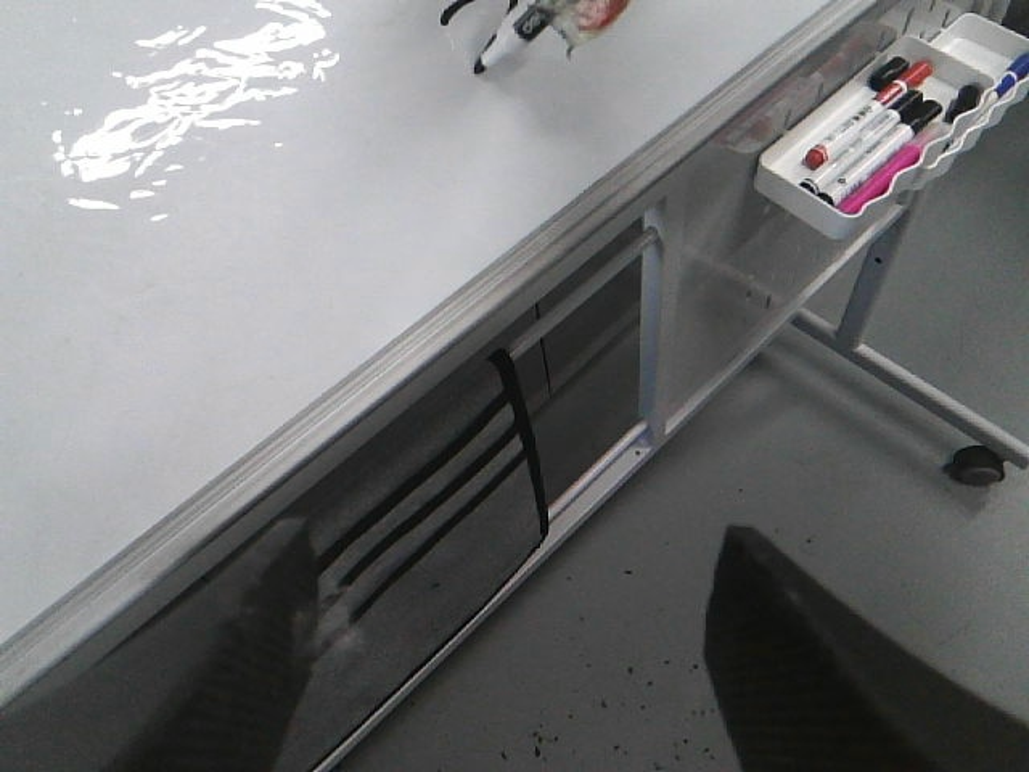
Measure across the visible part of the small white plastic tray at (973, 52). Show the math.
Actual span ≈ 10.0 cm
Edges: (859, 74), (942, 173)
Span in the image = √((942 - 859)² + (173 - 74)²) = 129 px
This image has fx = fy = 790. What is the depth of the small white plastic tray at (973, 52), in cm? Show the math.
Depth = focal length · actual span / span in the image = 790 · 10.0 / 129 = 61.2 cm
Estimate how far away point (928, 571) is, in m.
1.077
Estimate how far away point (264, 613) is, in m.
0.091
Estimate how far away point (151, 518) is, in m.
0.311
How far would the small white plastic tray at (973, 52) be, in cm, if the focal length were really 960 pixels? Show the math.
Depth = focal length · actual span / span in the image = 960 · 10.0 / 129 = 74.4 cm
